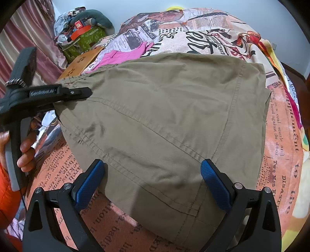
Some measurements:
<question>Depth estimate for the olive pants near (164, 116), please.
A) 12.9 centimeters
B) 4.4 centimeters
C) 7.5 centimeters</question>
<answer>A) 12.9 centimeters</answer>
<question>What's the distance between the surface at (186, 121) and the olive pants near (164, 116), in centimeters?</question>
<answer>2.4 centimeters</answer>
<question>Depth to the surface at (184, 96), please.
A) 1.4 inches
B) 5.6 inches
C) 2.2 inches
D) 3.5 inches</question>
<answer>B) 5.6 inches</answer>
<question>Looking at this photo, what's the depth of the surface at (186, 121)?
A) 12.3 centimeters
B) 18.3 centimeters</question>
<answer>A) 12.3 centimeters</answer>
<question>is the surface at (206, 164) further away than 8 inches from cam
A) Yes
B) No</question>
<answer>B) No</answer>
